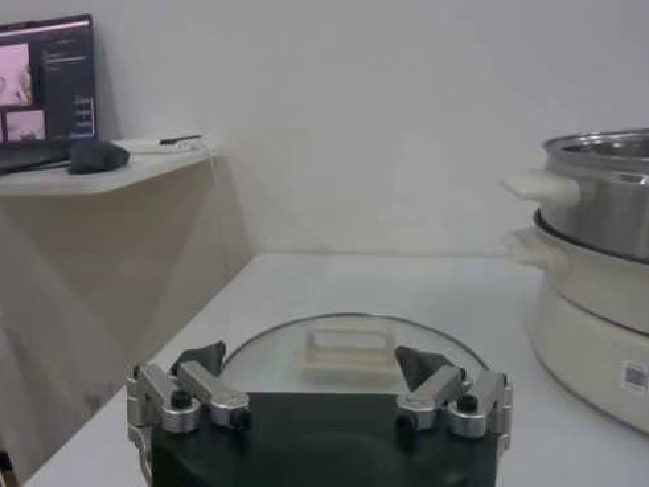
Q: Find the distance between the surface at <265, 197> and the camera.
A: 815 mm
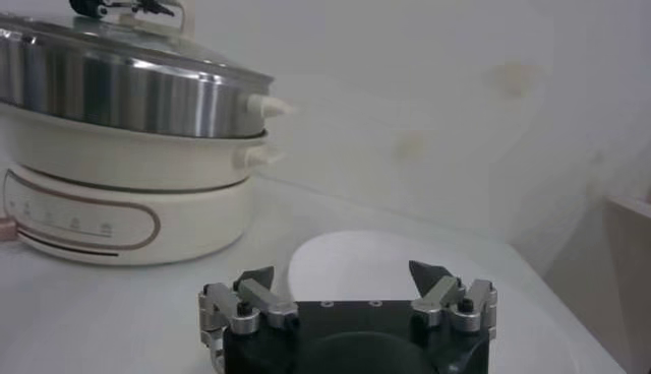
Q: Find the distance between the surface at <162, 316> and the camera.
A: 306 mm
